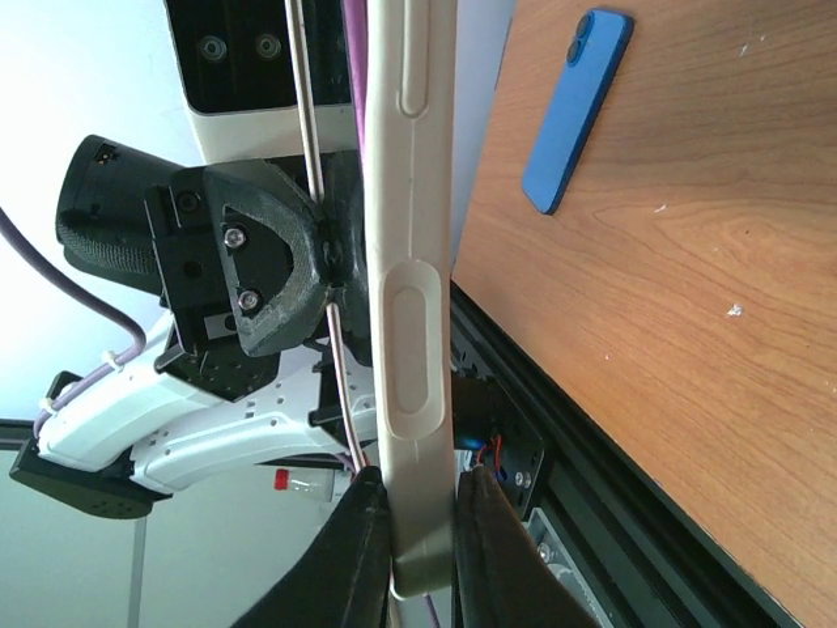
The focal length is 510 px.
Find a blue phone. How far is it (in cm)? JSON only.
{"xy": [603, 32], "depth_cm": 35.7}
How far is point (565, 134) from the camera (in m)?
0.39
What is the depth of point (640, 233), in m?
0.30
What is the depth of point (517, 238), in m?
0.47
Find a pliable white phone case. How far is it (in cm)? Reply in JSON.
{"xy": [411, 32], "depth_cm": 6.2}
